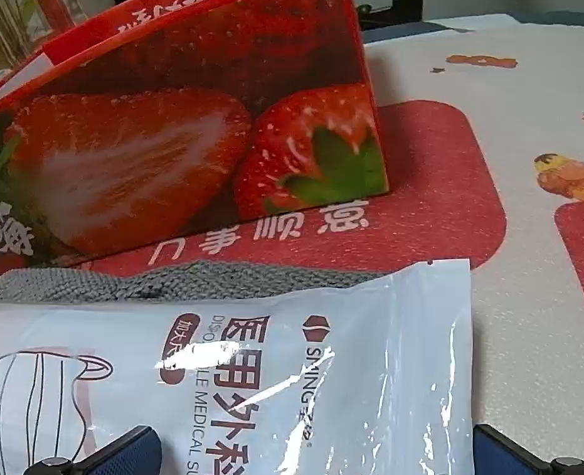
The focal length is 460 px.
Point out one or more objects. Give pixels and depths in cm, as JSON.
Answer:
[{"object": "grey cloth", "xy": [184, 280], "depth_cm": 21.4}, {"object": "packet", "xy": [241, 362], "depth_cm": 15.1}, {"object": "box", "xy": [159, 149], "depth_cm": 24.1}]

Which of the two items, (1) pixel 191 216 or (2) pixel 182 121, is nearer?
(2) pixel 182 121

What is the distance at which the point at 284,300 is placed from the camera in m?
0.172

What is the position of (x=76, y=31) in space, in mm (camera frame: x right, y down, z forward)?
(-214, -216, 405)

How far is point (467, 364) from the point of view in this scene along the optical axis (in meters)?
0.140

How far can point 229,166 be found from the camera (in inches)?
9.76

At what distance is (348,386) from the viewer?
0.143 meters

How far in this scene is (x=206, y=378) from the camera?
0.492 feet

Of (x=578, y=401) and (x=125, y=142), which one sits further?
(x=125, y=142)

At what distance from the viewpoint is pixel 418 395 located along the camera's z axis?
0.453 ft

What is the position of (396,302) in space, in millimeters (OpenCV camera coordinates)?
(37, 22, 160)

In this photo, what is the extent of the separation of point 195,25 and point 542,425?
21.4 cm

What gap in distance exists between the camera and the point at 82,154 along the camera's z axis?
0.244 meters

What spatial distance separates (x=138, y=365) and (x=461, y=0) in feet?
4.046

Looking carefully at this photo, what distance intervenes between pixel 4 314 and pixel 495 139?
28.8 centimetres

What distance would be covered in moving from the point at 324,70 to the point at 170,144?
88 mm

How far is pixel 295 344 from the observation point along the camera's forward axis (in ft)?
0.501

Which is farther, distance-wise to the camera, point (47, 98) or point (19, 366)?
point (47, 98)
